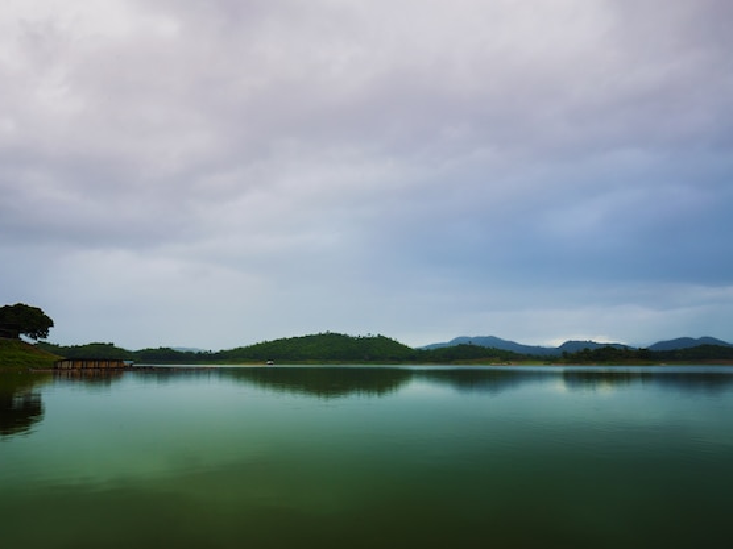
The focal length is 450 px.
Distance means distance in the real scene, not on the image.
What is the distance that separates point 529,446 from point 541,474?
24.7 ft

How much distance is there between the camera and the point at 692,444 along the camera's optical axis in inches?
1216

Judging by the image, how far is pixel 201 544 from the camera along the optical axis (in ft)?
44.3

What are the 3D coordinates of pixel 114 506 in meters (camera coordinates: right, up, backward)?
(-9.48, -8.73, -16.68)

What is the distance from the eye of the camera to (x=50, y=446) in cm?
2669

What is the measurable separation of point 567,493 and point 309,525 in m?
11.2

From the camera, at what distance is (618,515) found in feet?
55.7

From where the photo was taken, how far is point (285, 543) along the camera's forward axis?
13.7m

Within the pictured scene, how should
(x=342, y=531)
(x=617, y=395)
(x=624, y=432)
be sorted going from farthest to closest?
(x=617, y=395) → (x=624, y=432) → (x=342, y=531)

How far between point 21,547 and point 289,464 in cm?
1241

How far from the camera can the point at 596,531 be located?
604 inches

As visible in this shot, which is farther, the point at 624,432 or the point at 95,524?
the point at 624,432

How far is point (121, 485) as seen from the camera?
63.9 feet

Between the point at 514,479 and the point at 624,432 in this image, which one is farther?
the point at 624,432

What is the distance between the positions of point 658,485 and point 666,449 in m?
10.0

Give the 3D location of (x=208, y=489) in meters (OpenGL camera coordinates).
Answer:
(-6.67, -9.11, -18.90)

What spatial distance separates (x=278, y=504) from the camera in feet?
56.4

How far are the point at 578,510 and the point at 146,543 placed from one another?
49.8 ft

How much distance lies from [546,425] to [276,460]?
24.2m

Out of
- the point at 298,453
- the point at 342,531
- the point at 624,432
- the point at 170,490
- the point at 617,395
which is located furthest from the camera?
the point at 617,395

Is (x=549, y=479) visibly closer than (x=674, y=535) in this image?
No

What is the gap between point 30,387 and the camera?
66.9 metres

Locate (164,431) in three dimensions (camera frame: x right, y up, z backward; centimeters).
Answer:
(-1533, -1193, -3376)
